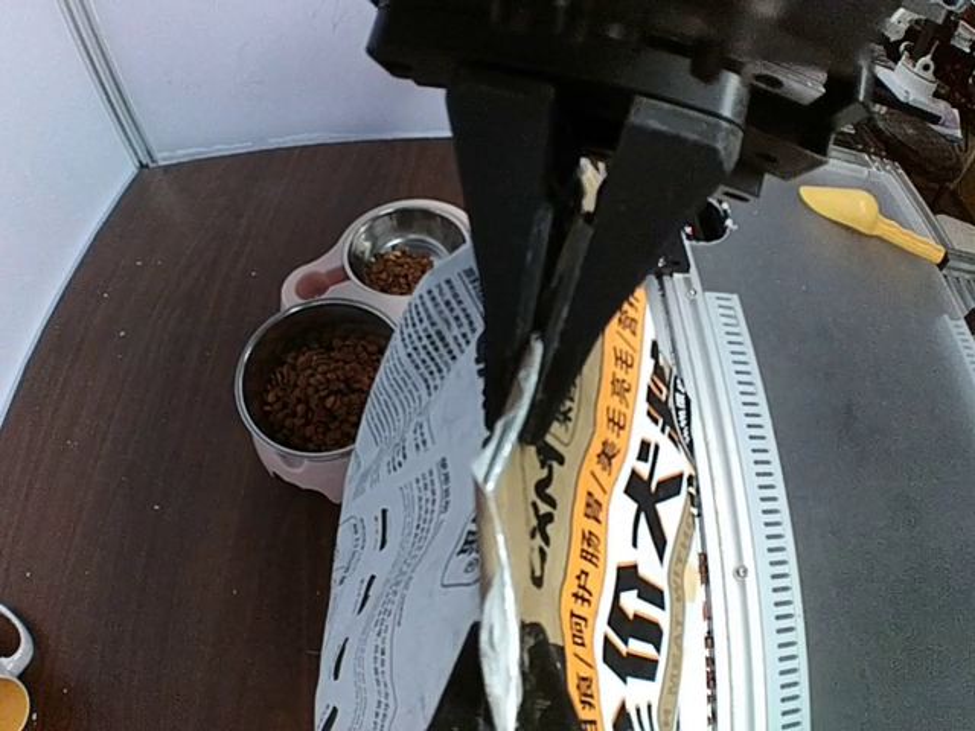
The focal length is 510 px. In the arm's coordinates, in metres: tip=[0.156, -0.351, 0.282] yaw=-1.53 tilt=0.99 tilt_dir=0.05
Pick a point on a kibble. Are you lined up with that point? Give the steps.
Kibble: pixel (316, 395)
Spot straight below the gripper: (508, 665)
Gap right in the image ≈ -0.141 m
Gap up in the image ≈ 0.179 m
Image right, in the arm's axes = (cos(yaw), sin(yaw)) = (cos(-1.53), sin(-1.53)) = (0.041, -0.999)
Image up, in the arm's axes = (-sin(yaw), cos(yaw)) = (0.999, 0.041)
Move = gap right × image right + gap up × image up = -0.141 × (0.041, -0.999) + 0.179 × (0.999, 0.041) = (0.173, 0.148) m
Goal = tip + move = (0.156, -0.351) + (0.173, 0.148) = (0.329, -0.203) m
Length of the move = √(0.173² + 0.148²) = 0.228 m
Lined up (within 0.02 m)? 0.228 ≥ 0.02, so no
